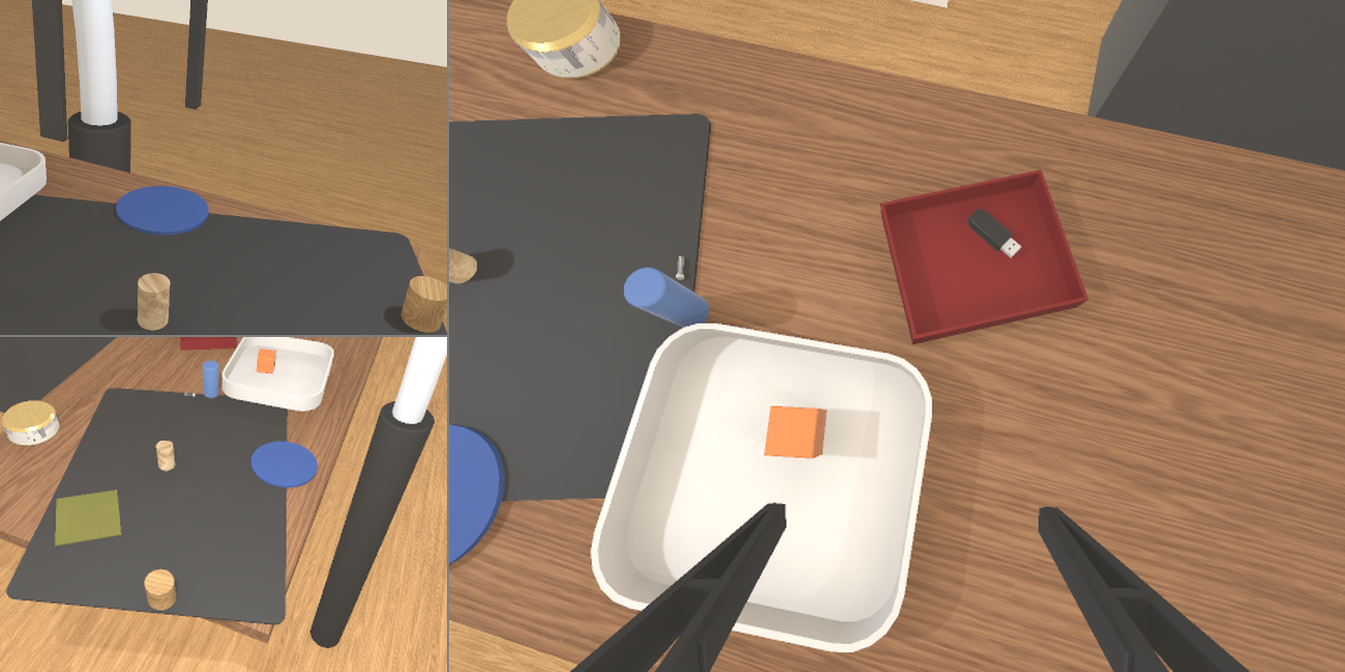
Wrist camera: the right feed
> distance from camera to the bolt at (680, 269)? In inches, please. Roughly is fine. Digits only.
12
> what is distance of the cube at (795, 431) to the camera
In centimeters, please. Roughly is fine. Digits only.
25
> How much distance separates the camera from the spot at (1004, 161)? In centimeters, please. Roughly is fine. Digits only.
34
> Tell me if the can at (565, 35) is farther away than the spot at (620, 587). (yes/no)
yes
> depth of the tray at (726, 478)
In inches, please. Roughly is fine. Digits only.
11
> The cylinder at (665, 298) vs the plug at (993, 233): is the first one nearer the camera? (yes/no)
yes
